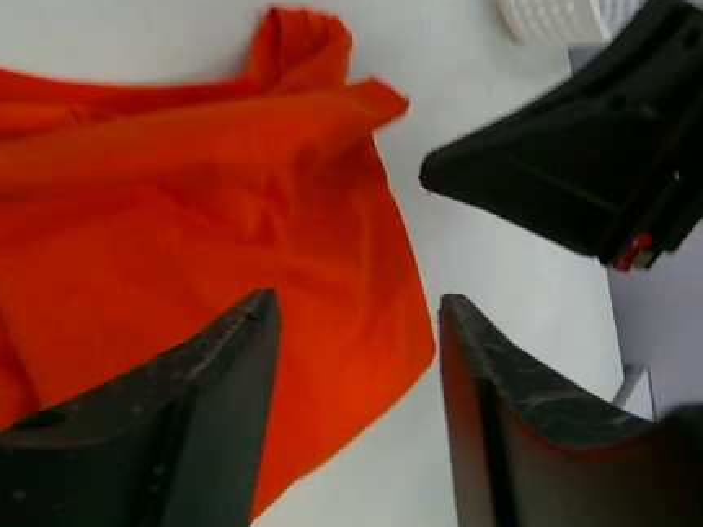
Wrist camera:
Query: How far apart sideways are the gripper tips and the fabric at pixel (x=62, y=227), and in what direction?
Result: Left 4.2 in.
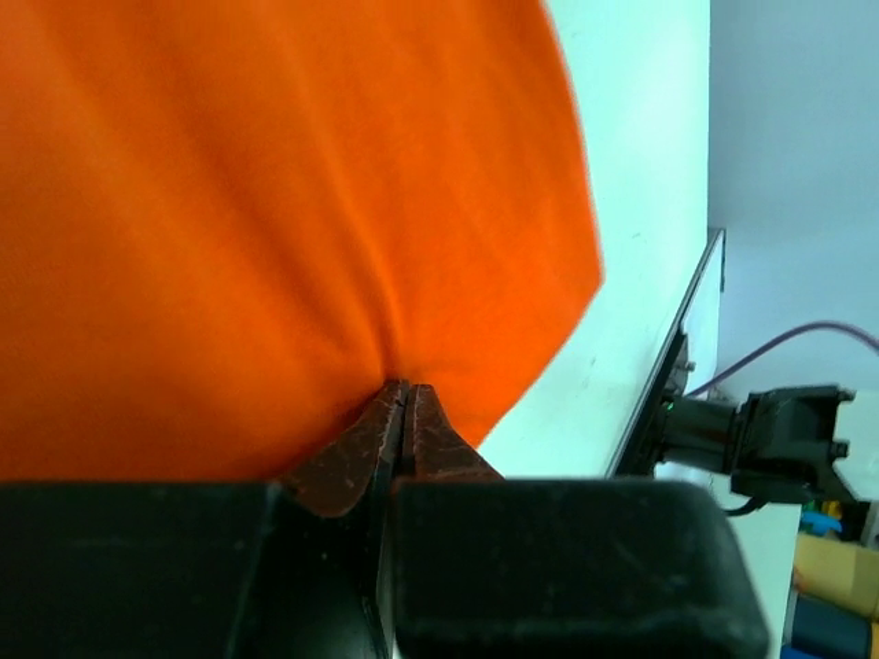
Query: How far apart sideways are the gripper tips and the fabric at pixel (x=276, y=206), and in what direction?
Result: Left 1.1 in.
